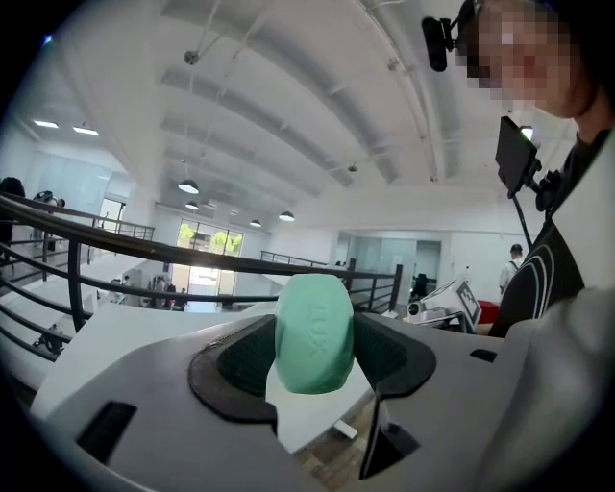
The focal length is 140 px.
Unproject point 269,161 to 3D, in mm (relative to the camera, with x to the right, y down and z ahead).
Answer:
(-1378, -2736, 4263)

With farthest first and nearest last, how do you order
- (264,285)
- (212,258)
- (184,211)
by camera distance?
(264,285) > (184,211) > (212,258)

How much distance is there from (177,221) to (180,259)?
8043mm

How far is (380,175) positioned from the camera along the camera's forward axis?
3.743 m

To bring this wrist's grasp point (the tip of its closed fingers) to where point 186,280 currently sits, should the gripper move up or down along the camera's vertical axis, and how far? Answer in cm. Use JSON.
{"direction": "down", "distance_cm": 160.3}

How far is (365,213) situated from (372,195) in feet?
2.128

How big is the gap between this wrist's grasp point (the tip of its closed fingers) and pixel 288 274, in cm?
93.1

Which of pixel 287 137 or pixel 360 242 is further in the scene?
pixel 360 242

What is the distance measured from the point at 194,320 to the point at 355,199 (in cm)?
510.8

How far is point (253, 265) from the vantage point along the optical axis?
2.637 ft

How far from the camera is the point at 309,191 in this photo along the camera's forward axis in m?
5.618

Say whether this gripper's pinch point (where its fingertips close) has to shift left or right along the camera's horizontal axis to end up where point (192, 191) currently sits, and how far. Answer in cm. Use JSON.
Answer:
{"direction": "left", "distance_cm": 312.6}

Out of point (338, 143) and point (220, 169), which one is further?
point (220, 169)

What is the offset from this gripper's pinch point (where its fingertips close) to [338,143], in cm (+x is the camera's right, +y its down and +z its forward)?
(64.2, -253.7, 297.4)

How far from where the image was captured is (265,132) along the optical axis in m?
2.971

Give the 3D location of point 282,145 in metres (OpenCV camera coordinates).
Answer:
(-0.775, -2.694, 3.421)

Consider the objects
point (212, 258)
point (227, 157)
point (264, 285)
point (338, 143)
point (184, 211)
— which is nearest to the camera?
point (212, 258)

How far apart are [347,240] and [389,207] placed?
9.591ft

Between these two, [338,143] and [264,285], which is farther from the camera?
[264,285]

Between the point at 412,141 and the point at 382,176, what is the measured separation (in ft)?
4.233

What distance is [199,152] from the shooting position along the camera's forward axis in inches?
137.14

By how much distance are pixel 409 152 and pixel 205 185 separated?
7.637 metres

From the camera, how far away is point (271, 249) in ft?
26.136

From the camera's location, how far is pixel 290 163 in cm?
422.9

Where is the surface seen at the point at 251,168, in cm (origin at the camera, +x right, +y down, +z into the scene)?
(-209.5, -267.3, 448.2)

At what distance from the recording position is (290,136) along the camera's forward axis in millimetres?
3129

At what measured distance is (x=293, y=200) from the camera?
677.0 centimetres
